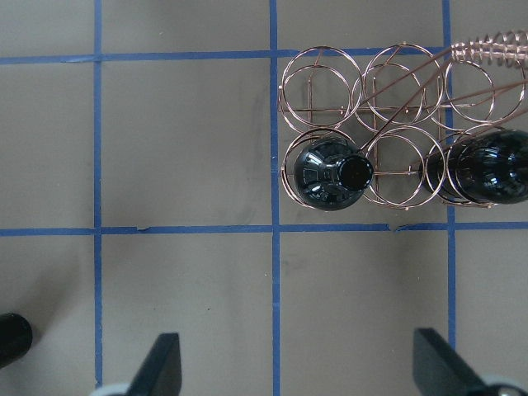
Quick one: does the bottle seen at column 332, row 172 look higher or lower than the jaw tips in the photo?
In the photo, the bottle seen at column 332, row 172 appears higher than the jaw tips.
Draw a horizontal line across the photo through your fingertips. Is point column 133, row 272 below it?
No.
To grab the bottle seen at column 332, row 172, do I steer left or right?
Pretty sure it's right.
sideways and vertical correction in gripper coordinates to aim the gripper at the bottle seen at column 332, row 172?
It's 3.6cm to the right and 6.6cm up.
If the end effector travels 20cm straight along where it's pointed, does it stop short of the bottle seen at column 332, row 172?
No.
